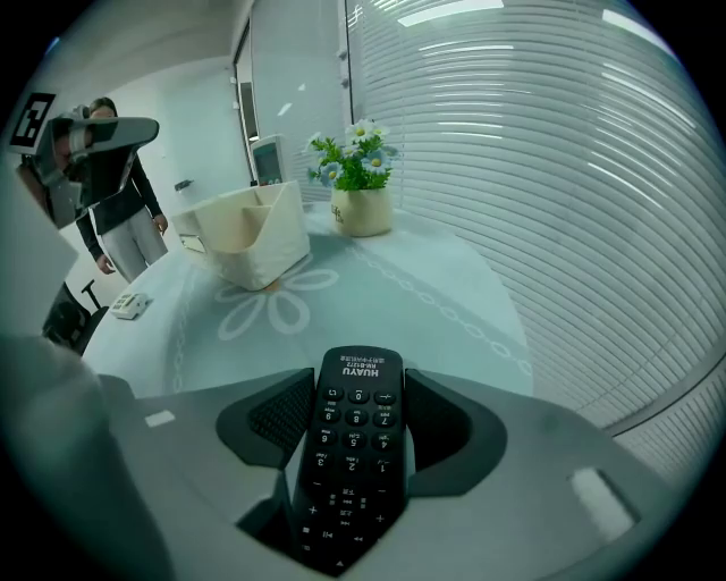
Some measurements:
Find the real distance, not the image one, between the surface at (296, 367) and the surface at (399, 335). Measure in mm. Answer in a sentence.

The distance is about 86 millimeters.

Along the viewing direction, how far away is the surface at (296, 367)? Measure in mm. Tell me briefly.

Somewhere near 118 millimeters.

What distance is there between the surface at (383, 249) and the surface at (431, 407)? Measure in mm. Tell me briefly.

Approximately 225 millimeters.

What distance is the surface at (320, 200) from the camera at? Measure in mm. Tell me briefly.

About 728 millimeters from the camera.

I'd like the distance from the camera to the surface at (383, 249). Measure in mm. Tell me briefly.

About 258 millimeters from the camera.

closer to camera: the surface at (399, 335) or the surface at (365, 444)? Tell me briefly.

Closer: the surface at (365, 444)

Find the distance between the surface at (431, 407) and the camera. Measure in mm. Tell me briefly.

Around 63 millimeters.

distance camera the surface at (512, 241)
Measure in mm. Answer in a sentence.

The depth is 283 millimeters.

